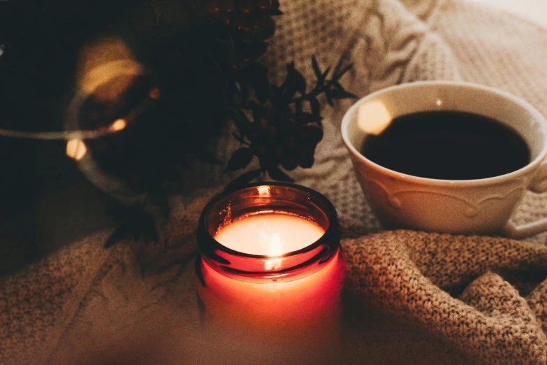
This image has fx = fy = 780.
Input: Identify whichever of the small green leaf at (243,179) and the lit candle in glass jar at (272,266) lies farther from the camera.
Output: The small green leaf
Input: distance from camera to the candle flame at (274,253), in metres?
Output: Approx. 0.380 meters
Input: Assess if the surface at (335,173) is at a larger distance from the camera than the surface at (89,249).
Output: Yes
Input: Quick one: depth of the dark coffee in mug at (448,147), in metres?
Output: Approx. 0.448 meters
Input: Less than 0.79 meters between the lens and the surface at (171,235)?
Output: Yes
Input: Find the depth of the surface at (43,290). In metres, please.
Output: Approx. 0.423 meters
